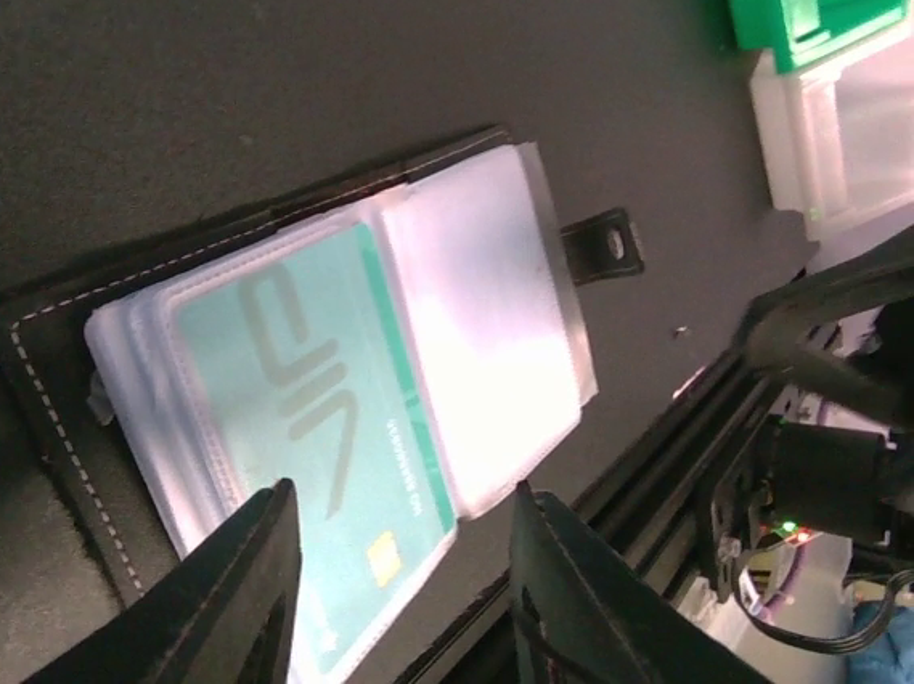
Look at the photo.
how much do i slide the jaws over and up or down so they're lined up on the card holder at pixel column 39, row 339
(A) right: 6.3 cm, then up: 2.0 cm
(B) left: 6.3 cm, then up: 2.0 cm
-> B
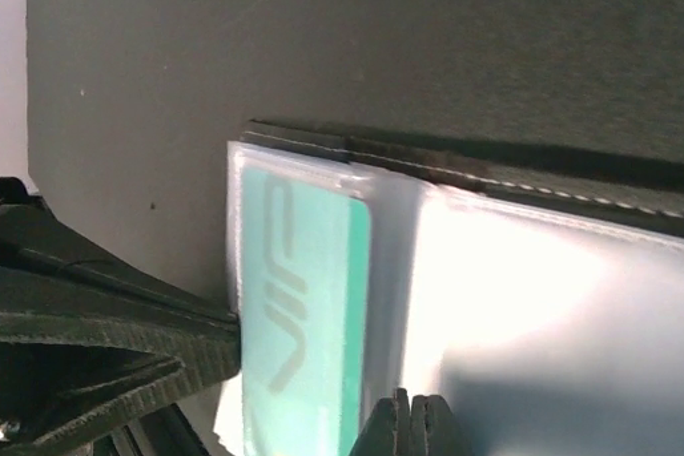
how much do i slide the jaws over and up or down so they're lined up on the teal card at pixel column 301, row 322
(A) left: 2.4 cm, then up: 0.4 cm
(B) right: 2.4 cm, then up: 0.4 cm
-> A
